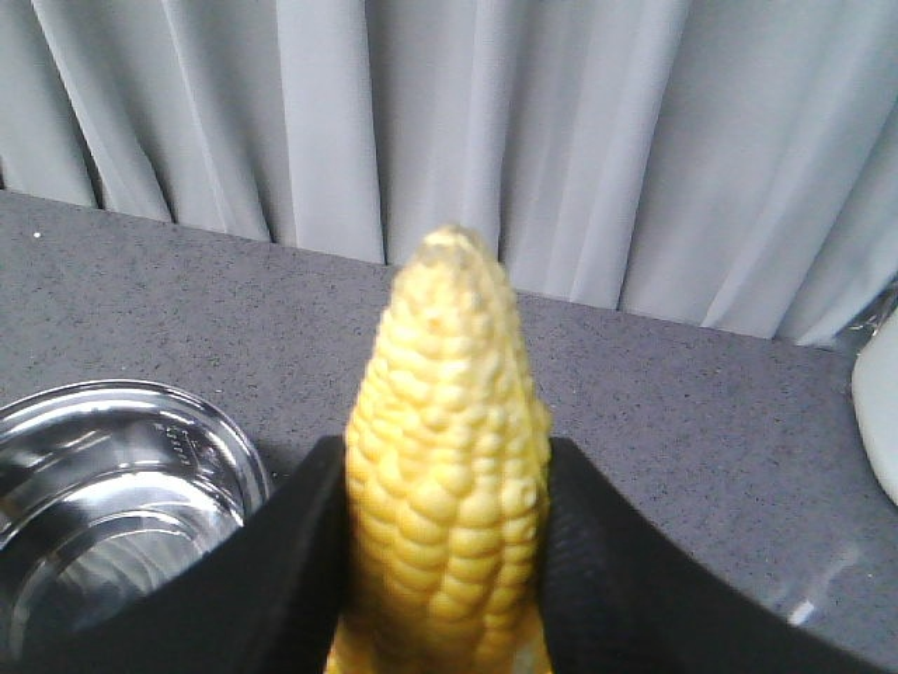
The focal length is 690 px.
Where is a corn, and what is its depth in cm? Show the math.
Location: (446, 431)
Opposite edges: (348, 449), (547, 451)
Size in the image = sqrt((547 - 348)^2 + (451 - 449)^2) = 199 px
Actual size: about 3.1 cm
Depth = focal length * actual size / size in the image = 690 * 3.1 / 199 = 10.7 cm
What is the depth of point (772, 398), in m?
0.632
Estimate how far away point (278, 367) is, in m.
0.649
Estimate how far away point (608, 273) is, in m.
0.666
